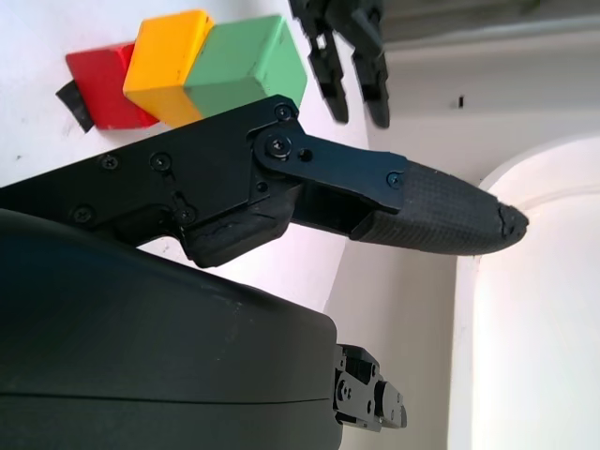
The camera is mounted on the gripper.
**Question:** What distance is pixel (x=352, y=179) from the camera at? Round it. Tell me briefly.
**Answer:** Pixel (x=352, y=179) appears at a camera distance of 9 cm.

**Question:** What is the depth value of pixel (x=417, y=294)? Round it. Tell me briefly.
**Answer:** Pixel (x=417, y=294) has a depth from the camera of 80 cm.

**Question:** Work out which of pixel (x=573, y=297) and pixel (x=273, y=60) is closer to the camera. Answer in a sentence.
**Answer:** Of pixel (x=573, y=297) and pixel (x=273, y=60), the shallower in depth is pixel (x=273, y=60).

**Question:** How much distance separates the camera from pixel (x=288, y=157)? Round it. Answer in a sentence.
**Answer:** Seen from the camera, pixel (x=288, y=157) lies at a depth of 9 cm.

**Question:** is pixel (x=493, y=145) closer than 45 cm to the camera
True or false?
**Answer:** False

**Question:** Give me the depth of pixel (x=539, y=302). Round it. Tell me briefly.
**Answer:** The image puts pixel (x=539, y=302) at a depth of 65 cm.

**Question:** distance between pixel (x=573, y=297) and pixel (x=493, y=145)? Round it. Tell me briefly.
**Answer:** The distance separating pixel (x=573, y=297) and pixel (x=493, y=145) is roughly 56 cm.

